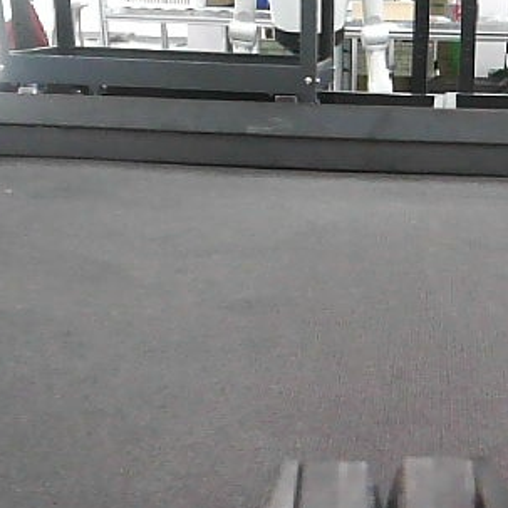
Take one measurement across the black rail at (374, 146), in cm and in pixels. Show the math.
Real span ~ 7.6 cm
Edge pixels: (374, 172), (376, 108)
Span in the image = sqrt((376 - 374)**2 + (172 - 108)**2) = 64 px
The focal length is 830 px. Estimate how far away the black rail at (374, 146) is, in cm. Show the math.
Distance = focal length * real span / span in the image = 830 * 7.6 / 64 = 98.6 cm
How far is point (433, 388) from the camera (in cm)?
48.8
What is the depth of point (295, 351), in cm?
53.5
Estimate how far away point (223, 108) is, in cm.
101.1
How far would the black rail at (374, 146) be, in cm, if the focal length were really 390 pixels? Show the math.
Distance = focal length * real span / span in the image = 390 * 7.6 / 64 = 46.3 cm
